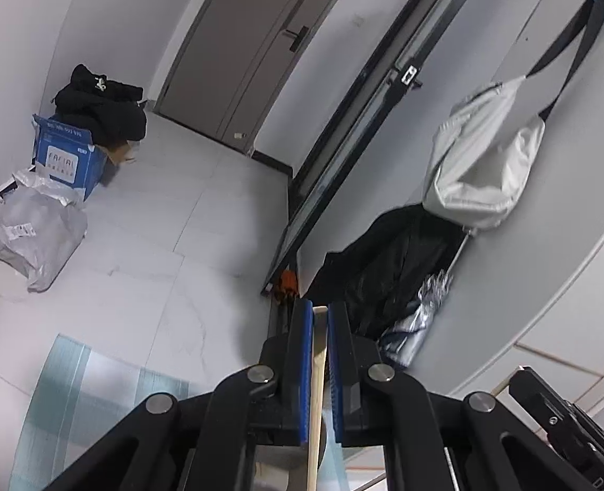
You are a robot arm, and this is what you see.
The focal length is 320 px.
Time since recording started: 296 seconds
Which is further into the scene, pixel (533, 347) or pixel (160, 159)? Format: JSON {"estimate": "pixel (160, 159)"}
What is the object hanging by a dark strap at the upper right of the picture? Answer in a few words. A pale grey-white bag
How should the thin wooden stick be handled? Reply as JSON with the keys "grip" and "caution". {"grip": "hold it firmly but gently between the two fingers", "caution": "avoid squeezing or bending it hard, as it is thin and could snap"}
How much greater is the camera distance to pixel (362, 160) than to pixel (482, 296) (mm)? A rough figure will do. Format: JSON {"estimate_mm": 724}
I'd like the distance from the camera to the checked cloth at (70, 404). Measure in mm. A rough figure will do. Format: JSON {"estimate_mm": 283}
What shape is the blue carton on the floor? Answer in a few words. Box-shaped, with flat sides
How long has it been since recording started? It has been 296 seconds since recording started.
